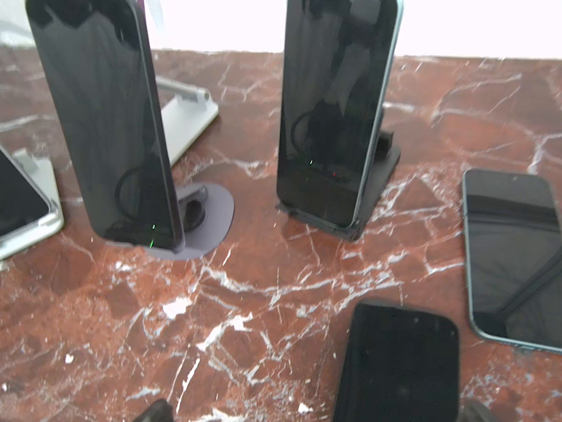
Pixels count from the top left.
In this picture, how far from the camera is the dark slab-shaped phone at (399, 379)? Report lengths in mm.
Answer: 181 mm or so.
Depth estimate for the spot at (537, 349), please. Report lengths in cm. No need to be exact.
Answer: It's about 18 cm away.
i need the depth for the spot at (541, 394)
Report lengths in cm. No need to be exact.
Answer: Roughly 17 cm from the viewpoint.
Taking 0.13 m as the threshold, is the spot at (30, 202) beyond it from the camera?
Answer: Yes
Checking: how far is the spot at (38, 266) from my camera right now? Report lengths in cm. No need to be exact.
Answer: Estimated at 29 cm.
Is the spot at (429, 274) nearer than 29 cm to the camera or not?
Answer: Yes
